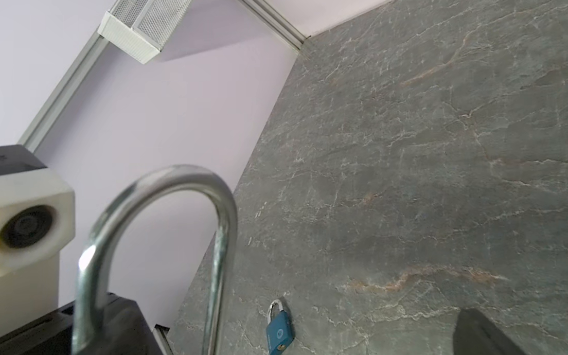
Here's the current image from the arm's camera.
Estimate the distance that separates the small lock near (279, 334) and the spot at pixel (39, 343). Roughly 329 millimetres.
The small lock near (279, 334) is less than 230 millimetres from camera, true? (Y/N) N.
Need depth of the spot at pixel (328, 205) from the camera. Roughly 510 millimetres.
